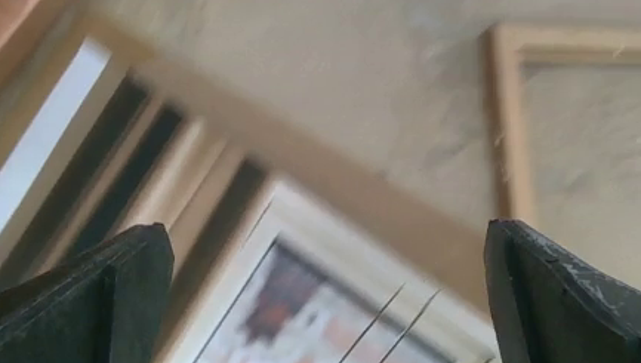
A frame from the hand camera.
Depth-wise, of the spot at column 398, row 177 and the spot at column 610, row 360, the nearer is the spot at column 610, row 360.
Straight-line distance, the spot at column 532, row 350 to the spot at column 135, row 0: 31.3 centimetres.
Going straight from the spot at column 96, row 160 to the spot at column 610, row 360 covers 28.3 centimetres.
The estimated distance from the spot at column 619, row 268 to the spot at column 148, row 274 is 37.2 centimetres.
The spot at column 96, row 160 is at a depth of 32.2 centimetres.
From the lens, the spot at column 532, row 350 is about 12.0 centimetres away.
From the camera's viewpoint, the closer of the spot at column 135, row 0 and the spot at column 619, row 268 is the spot at column 135, row 0.
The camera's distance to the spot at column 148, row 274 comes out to 13.8 centimetres.
